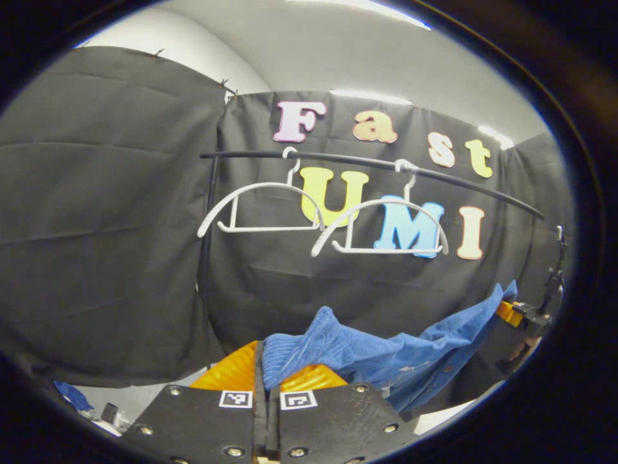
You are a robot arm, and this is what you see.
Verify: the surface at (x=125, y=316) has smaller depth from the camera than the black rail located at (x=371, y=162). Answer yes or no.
No.

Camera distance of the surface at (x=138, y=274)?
That's 0.66 m.

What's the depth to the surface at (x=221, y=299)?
1.05 m from the camera.

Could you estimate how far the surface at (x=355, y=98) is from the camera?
I'd say 0.97 m.

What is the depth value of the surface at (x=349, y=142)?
It's about 0.99 m away.

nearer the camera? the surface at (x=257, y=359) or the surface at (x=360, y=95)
It's the surface at (x=257, y=359).

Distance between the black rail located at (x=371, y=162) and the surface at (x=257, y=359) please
approx 0.42 m

